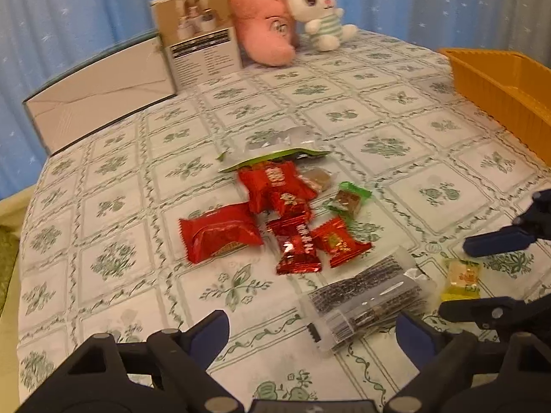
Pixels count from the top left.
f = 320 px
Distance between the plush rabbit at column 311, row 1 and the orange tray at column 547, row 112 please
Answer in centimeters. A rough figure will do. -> 47cm
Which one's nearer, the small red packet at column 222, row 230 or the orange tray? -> the small red packet
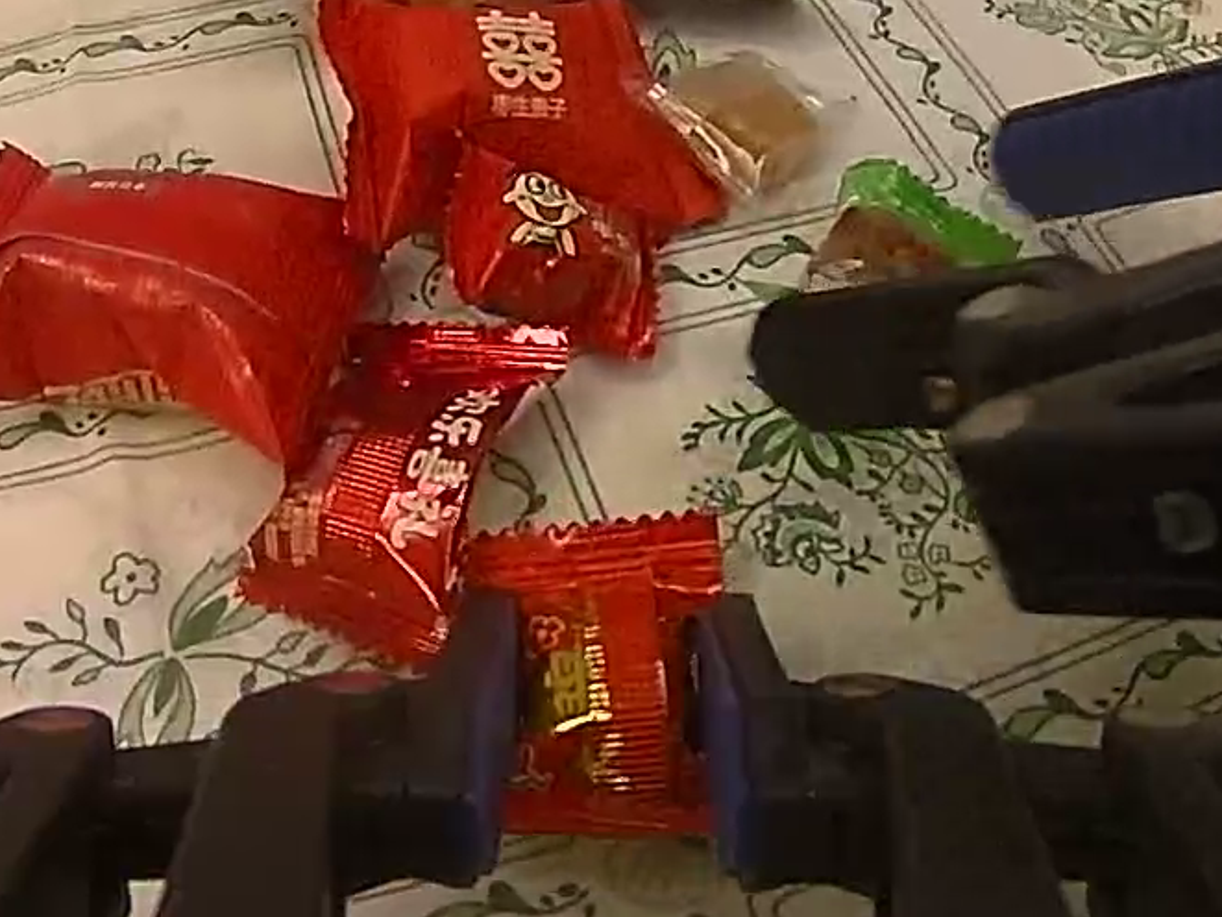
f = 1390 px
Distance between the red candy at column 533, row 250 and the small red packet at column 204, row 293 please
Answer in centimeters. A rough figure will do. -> 5cm
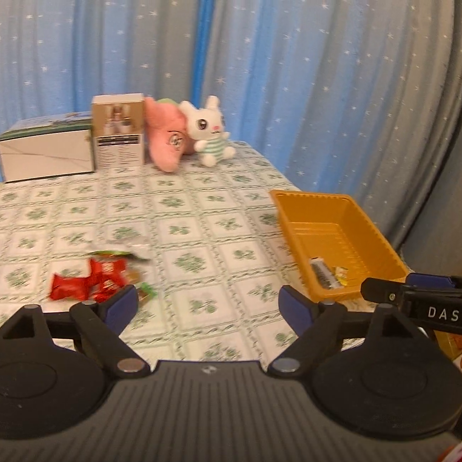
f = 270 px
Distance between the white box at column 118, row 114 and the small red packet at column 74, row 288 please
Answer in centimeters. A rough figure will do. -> 44cm
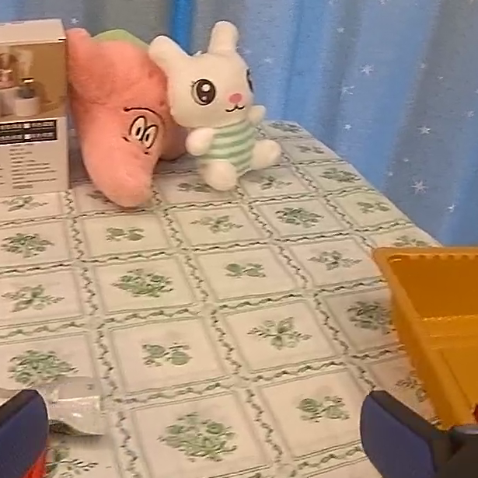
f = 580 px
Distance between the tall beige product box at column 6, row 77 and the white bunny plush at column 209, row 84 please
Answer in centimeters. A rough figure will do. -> 22cm
